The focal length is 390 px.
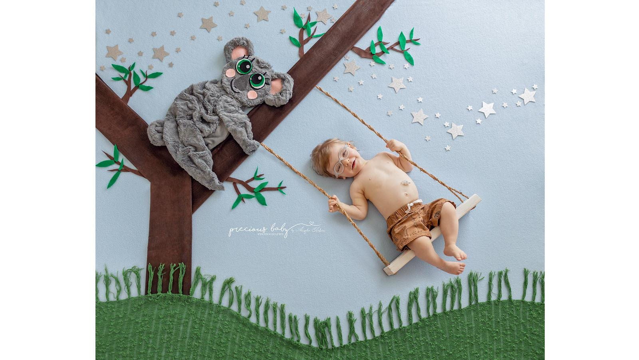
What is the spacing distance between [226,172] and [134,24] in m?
0.83

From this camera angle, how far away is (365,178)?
1.74m

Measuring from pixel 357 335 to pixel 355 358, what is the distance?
0.10m

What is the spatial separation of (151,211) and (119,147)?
0.33 meters

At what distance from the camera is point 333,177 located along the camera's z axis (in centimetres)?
177

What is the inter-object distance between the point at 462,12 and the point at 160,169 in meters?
1.60

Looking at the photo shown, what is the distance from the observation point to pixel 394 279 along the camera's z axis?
5.78 ft

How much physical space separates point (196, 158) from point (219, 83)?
0.36 meters

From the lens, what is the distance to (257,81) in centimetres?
178

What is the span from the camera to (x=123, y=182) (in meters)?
1.79

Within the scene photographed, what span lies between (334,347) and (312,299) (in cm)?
22

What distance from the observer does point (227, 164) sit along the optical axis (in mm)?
1786

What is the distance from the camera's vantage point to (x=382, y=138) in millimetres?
1809

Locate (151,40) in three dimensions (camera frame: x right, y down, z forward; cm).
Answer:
(-79, -65, 183)

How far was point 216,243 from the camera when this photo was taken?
69.9 inches

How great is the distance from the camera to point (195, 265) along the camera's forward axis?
1769 millimetres

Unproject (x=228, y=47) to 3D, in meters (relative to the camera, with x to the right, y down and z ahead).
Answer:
(-0.42, -0.61, 1.80)

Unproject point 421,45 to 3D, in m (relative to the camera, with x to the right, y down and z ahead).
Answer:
(0.49, -0.64, 1.85)
